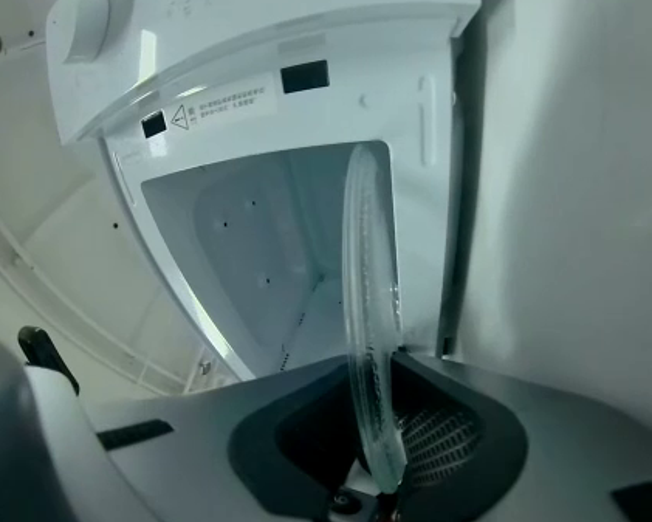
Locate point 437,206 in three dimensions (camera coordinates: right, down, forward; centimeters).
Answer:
(5.6, -2.8, 10.8)

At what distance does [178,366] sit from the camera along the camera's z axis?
8.603ft

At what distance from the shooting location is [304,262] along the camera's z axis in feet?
1.491

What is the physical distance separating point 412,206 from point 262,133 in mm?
86

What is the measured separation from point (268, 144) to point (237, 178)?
19.5cm

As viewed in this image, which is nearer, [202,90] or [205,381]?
[202,90]

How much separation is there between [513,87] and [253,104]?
0.387 ft

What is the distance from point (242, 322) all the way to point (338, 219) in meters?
0.238

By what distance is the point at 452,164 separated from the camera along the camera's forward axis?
0.322ft

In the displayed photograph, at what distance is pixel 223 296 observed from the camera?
24.3 centimetres

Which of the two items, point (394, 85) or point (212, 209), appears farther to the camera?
point (212, 209)

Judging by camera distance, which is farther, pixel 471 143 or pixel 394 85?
pixel 471 143

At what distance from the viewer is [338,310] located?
1.379 feet

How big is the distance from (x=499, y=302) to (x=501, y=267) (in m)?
0.019

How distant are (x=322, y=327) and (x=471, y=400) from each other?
342 millimetres

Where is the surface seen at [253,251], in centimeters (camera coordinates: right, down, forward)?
(-10.0, -1.2, 32.6)

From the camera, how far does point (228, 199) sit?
272mm

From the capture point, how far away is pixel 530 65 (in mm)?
43

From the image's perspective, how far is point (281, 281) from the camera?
39.1 centimetres

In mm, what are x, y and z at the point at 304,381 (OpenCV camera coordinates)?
(-9, 44, 82)

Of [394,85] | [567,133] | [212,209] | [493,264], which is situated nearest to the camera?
[567,133]

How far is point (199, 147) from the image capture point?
124 mm

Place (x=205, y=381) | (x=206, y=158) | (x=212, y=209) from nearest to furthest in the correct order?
1. (x=206, y=158)
2. (x=212, y=209)
3. (x=205, y=381)
